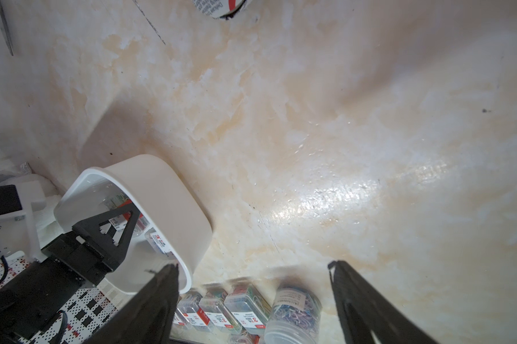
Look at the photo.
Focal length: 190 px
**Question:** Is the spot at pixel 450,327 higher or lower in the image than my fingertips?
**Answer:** lower

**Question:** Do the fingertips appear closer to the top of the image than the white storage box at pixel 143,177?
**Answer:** no

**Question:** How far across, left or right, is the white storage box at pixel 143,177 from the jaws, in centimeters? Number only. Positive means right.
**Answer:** -11.8

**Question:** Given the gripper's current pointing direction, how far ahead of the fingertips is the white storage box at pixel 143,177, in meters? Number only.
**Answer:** 0.117

